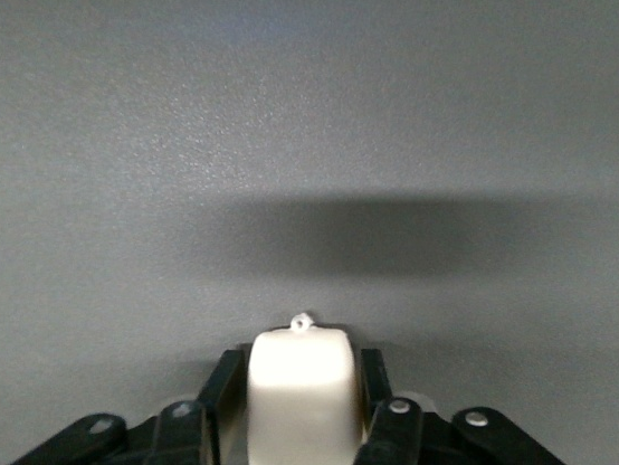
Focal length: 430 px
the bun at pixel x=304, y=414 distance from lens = 0.13 m
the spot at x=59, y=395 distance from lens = 0.17 m
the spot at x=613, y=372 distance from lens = 0.16 m
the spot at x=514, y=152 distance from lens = 0.15 m
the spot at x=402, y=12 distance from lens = 0.15 m
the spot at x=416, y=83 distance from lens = 0.15 m
